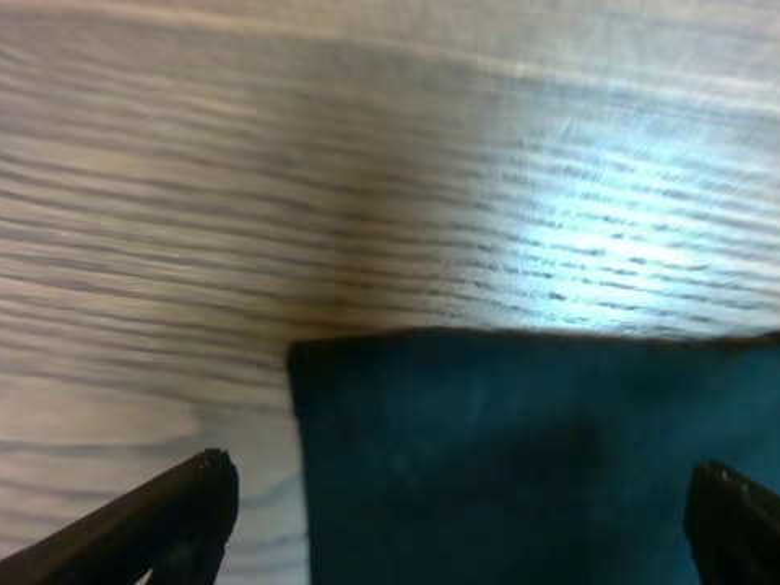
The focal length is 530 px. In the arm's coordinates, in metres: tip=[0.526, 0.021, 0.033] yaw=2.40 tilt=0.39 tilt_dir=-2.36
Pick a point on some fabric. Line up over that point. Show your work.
Fabric: at (502, 447)
Going straight down, the gripper lands at: (459, 423)
Error right in the image: about 0.011 m
Error up in the image: about -0.006 m
Image right, in the arm's axes = (cos(yaw), sin(yaw)) = (cos(2.40), sin(2.40)) = (-0.737, 0.675)
Image up, in the arm's axes = (-sin(yaw), cos(yaw)) = (-0.675, -0.737)
Move = error right * image right + error up * image up = 0.011 * (-0.737, 0.675) + (-0.006) * (-0.675, -0.737) = (-0.004, 0.012) m
Target = tip + move = (0.526, 0.021) + (-0.004, 0.012) = (0.522, 0.033) m
Distance to move = sqrt((-0.004)^2 + 0.012^2) = 0.013 m
Lined up before moving (within 0.02 m)? 0.013 < 0.02, so yes
